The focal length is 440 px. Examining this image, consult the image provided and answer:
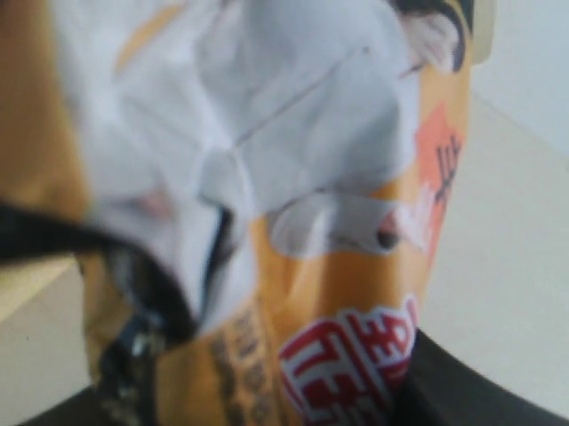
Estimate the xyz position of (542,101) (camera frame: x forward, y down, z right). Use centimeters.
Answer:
(52.3, -11.1, 30.6)

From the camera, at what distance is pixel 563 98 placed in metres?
0.512

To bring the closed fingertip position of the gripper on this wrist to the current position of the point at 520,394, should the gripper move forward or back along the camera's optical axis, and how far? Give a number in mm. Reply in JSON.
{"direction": "forward", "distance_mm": 243}

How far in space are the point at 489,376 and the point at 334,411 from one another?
35.3 centimetres

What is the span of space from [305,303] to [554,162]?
0.609m

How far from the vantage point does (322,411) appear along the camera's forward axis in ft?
0.204

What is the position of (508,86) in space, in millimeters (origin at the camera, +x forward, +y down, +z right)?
(518, -128, 264)

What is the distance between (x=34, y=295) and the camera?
227mm

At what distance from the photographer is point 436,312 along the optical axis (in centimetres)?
35.7

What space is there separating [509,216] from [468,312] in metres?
0.145

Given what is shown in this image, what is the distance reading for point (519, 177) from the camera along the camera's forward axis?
1.674 feet

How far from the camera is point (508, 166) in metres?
0.508

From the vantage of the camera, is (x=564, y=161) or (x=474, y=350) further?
(x=564, y=161)

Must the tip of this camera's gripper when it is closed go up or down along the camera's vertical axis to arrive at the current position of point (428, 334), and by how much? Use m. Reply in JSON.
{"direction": "down", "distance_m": 0.076}

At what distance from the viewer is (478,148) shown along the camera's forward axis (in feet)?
1.622

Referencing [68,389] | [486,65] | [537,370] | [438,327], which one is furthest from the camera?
[486,65]

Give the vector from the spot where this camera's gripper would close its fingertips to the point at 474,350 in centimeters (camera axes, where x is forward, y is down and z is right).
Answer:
(24.0, 9.4, 15.6)

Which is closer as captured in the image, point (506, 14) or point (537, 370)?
point (537, 370)

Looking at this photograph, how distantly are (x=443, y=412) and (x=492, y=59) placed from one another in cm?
51.9

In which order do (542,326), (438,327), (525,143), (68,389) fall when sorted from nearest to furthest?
(68,389)
(438,327)
(542,326)
(525,143)

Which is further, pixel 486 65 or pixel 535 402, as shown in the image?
pixel 486 65

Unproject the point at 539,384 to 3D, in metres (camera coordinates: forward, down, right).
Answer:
(0.379, 0.162, 0.219)

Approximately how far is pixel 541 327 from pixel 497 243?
85 mm

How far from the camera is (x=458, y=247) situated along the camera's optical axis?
0.405m

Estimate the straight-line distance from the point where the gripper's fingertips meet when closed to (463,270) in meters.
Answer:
0.321

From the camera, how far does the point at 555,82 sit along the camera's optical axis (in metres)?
0.499

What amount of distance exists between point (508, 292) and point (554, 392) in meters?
0.090
